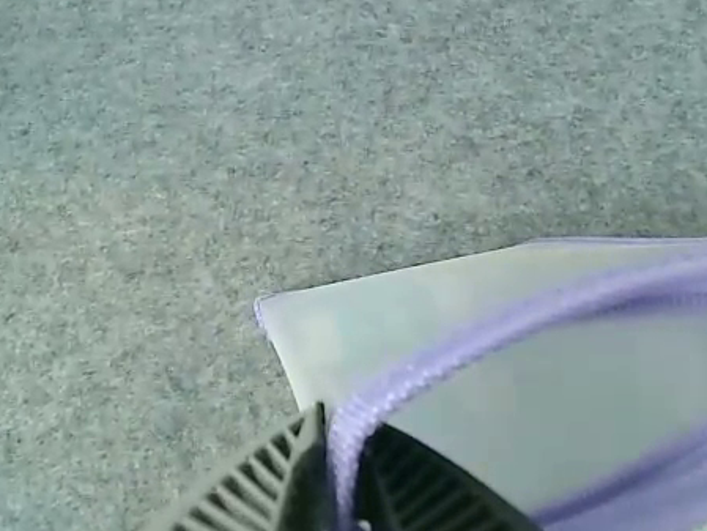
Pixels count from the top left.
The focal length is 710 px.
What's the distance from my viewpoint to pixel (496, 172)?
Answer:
33.8 cm.
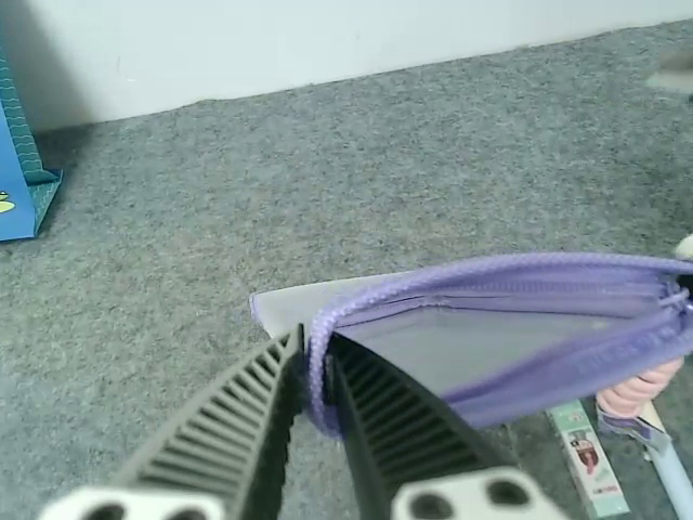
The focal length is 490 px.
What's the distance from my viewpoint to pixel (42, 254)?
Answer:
39.0 cm.
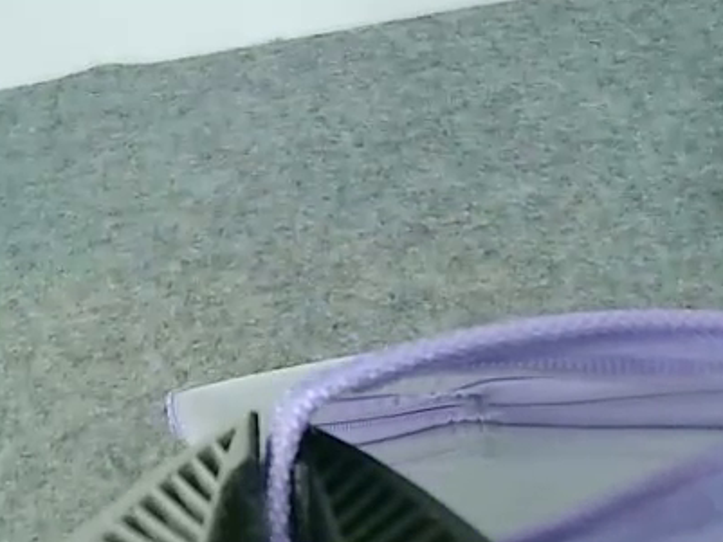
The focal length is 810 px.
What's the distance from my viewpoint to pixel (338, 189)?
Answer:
41.6 cm.
